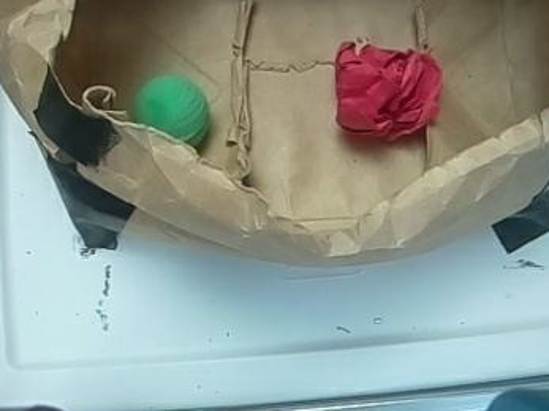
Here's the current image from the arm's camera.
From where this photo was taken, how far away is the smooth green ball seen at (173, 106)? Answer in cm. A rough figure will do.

around 28cm

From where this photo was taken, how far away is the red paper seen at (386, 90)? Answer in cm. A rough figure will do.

around 27cm

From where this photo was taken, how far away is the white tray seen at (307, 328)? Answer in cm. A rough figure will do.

around 29cm

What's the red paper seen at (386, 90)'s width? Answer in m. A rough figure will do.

around 0.06m

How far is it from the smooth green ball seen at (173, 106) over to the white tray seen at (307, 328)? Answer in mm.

around 141mm

